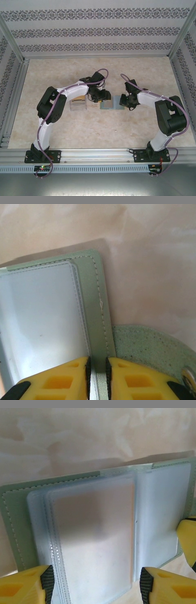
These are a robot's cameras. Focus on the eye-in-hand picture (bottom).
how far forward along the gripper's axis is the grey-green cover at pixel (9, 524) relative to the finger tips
0.7 cm.
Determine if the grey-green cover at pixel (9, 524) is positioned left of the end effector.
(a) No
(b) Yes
b
